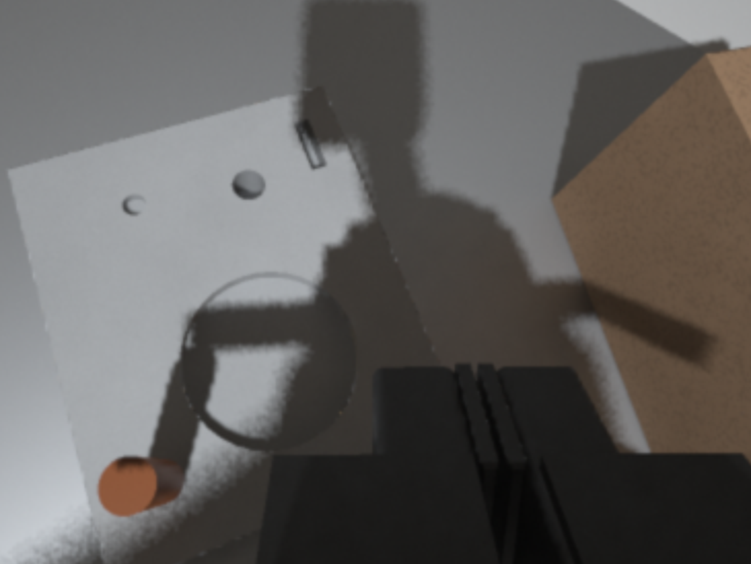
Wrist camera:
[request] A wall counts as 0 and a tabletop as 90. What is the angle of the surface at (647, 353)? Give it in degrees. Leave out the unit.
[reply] 0
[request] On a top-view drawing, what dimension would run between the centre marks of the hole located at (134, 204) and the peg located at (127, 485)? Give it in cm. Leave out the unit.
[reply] 7
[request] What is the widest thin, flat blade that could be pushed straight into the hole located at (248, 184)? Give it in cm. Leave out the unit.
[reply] 1
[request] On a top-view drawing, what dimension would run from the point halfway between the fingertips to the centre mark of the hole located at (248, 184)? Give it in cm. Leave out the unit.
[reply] 7
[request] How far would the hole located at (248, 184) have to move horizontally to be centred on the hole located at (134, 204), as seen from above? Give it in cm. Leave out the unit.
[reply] 3
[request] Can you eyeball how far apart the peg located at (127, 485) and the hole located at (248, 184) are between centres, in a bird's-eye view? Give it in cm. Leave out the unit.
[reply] 8
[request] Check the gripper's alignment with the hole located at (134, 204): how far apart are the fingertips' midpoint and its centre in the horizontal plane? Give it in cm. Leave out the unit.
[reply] 9
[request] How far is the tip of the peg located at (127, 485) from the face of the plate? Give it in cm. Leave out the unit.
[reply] 4
